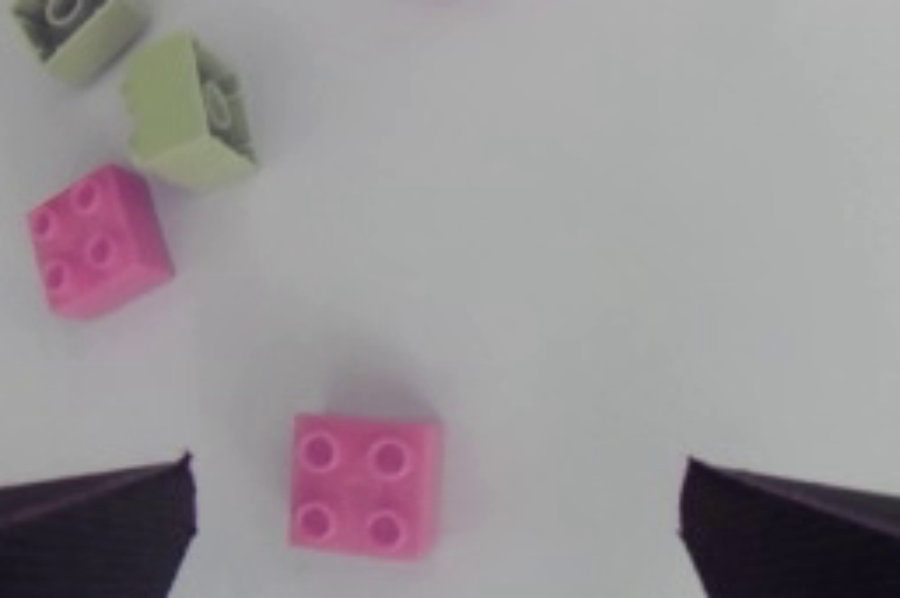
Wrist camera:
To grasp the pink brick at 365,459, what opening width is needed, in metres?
It's about 0.032 metres across.
